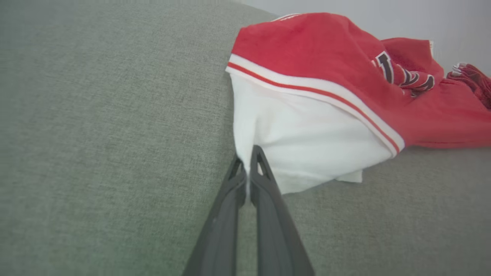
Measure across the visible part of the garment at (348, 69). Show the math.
Real size: about 13.3 cm
Edges: (335, 14), (372, 165)
Size in pixels = sqrt((372 - 335)^2 + (165 - 14)^2) = 155 px
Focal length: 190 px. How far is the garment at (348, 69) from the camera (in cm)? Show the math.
Depth = focal length * real size / size in pixels = 190 * 13.3 / 155 = 16.3 cm
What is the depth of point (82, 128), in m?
0.11
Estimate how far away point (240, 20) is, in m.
0.25
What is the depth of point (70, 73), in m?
0.13
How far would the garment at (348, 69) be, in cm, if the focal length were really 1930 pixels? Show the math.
Depth = focal length * real size / size in pixels = 1930 * 13.3 / 155 = 165.6 cm
